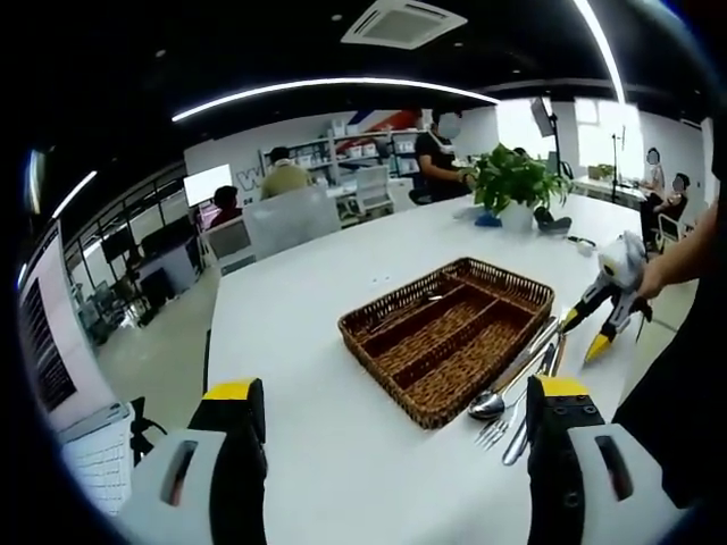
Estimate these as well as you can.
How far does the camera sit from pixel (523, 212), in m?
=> Estimated at 0.769 m.
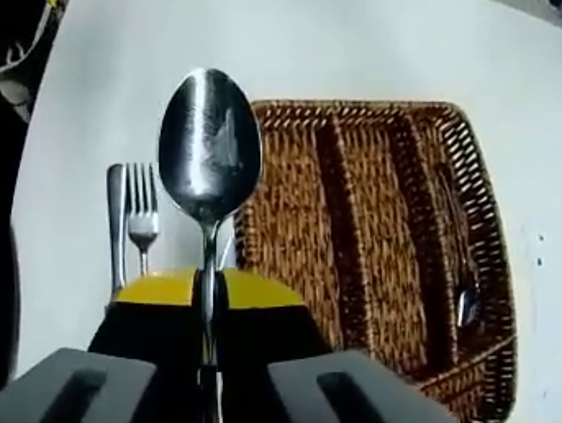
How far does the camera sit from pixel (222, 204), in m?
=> Estimated at 0.140 m.
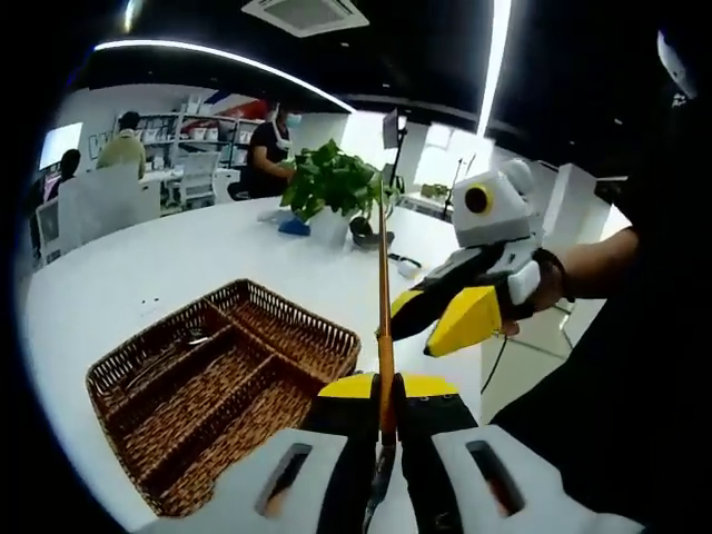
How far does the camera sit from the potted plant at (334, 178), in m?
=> Estimated at 0.620 m.
